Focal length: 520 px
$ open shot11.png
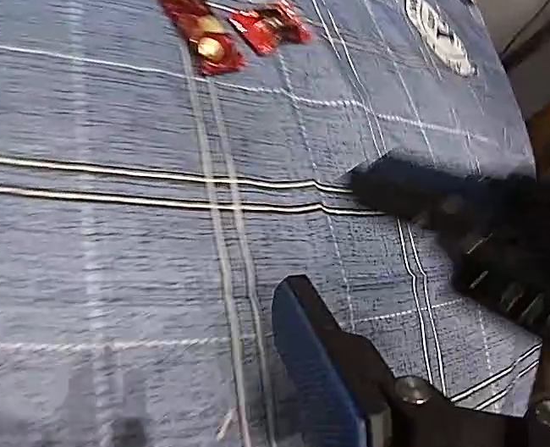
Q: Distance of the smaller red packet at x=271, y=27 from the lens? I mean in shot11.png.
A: 35.5cm
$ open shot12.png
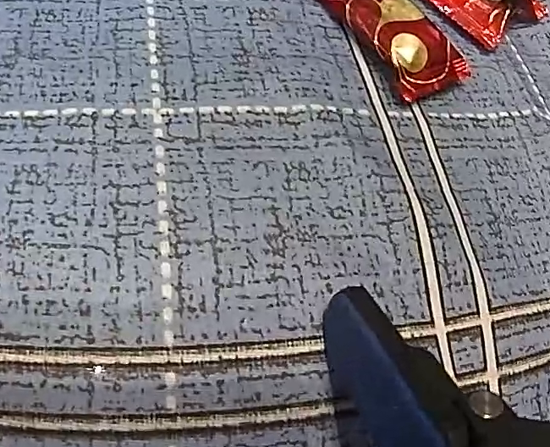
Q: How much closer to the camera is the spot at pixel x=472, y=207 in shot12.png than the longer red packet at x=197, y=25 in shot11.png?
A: 15.9cm
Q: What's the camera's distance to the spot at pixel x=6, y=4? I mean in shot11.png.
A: 24.3cm
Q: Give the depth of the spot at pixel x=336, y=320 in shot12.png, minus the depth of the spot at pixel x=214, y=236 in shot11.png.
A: -15.4cm
